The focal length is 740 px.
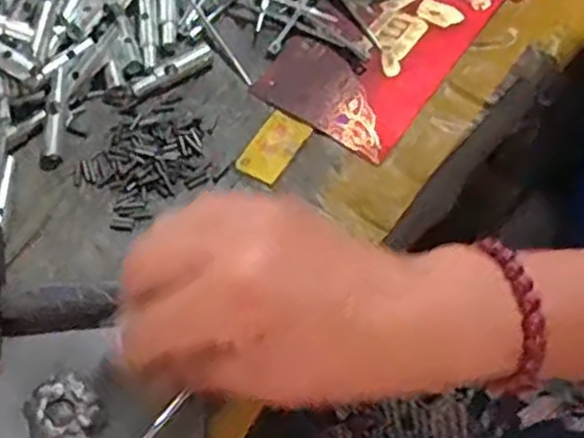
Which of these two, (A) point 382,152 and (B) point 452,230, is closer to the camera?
(A) point 382,152

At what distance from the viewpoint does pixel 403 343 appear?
0.29m

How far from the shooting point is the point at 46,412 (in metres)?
0.33

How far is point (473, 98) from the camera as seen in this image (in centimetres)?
42.9

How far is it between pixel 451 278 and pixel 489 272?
17 millimetres

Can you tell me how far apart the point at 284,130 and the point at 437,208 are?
0.304 feet

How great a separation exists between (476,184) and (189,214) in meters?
0.63

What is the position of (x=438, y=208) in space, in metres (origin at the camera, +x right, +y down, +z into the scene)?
(0.076, -0.006, 0.404)

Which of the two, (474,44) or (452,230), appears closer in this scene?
(474,44)

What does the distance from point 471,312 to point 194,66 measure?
22.1 cm

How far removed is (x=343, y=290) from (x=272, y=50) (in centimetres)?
20.5

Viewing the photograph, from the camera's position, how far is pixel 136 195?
0.39 m

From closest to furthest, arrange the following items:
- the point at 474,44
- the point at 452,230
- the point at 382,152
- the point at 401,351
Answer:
the point at 401,351 < the point at 382,152 < the point at 474,44 < the point at 452,230

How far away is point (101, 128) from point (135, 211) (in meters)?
0.06

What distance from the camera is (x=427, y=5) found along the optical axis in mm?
459

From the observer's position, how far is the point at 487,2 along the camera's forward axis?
1.508 ft

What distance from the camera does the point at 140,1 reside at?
1.473ft

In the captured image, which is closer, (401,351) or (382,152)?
(401,351)

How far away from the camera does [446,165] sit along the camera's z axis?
41.5cm

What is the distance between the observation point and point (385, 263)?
1.002 feet

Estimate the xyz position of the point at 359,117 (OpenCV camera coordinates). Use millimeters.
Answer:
(36, -57, 419)

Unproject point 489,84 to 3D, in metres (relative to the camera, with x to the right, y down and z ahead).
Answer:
(0.110, -0.076, 0.435)

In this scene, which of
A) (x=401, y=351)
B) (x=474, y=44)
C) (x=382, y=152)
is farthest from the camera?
(x=474, y=44)
